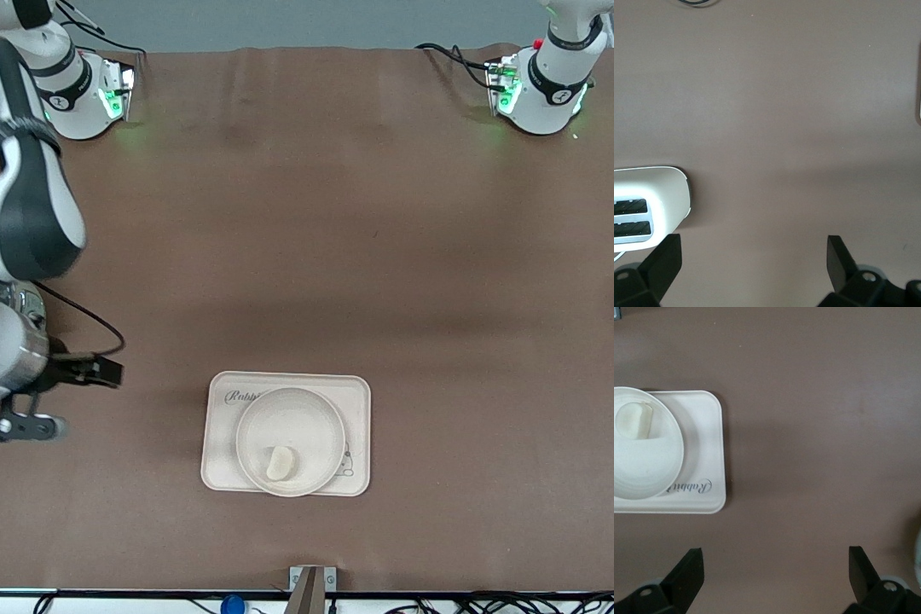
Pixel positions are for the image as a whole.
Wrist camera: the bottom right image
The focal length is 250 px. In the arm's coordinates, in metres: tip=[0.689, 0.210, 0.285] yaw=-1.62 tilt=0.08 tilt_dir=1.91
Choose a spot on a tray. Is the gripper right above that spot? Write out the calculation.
Tray: pixel (708, 467)
Where the gripper would land: (797, 471)
Offset right in the image ≈ -0.163 m
Offset up in the image ≈ 0.008 m
Image right, in the arm's axes = (cos(yaw), sin(yaw)) = (cos(-1.62), sin(-1.62)) = (-0.049, -0.999)
Image up, in the arm's axes = (-sin(yaw), cos(yaw)) = (0.999, -0.049)
Move = offset right · image right + offset up · image up = -0.163 · (-0.049, -0.999) + 0.008 · (0.999, -0.049) = (0.016, 0.162) m
Goal = tip + move = (0.689, 0.210) + (0.016, 0.162) = (0.705, 0.372) m
Distance to move = √(0.016² + 0.162²) = 0.163 m
Lined up (within 0.02 m)? 0.163 ≥ 0.02, so no
